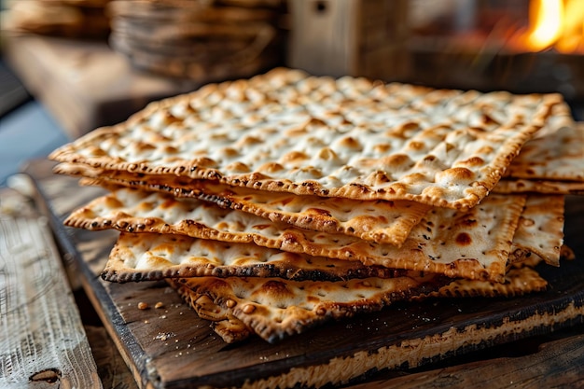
larger camera distance the matzah cracker at pixel x=326, y=139 or point x=258, y=257: The matzah cracker at pixel x=326, y=139.
larger camera distance point x=40, y=227 or point x=177, y=240: Point x=40, y=227.
depth reading for point x=312, y=247: 33 centimeters.
true distance point x=177, y=240 to point x=40, y=227: 12 centimeters.
distance from point x=312, y=247 to the matzah cracker at pixel x=326, y=139: 7 centimeters.
